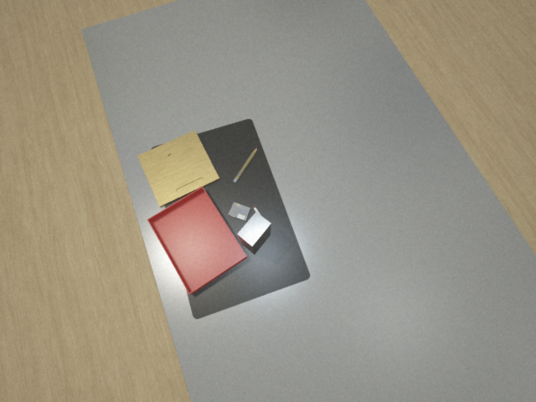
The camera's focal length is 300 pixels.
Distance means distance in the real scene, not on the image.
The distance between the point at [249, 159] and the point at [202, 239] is 29.1cm.
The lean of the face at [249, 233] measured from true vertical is 90°.
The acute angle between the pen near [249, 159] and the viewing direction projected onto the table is 29°.
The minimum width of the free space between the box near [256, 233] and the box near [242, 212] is 3.6cm.
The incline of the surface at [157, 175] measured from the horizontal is 0°.
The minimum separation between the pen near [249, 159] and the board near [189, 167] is 4.3cm.
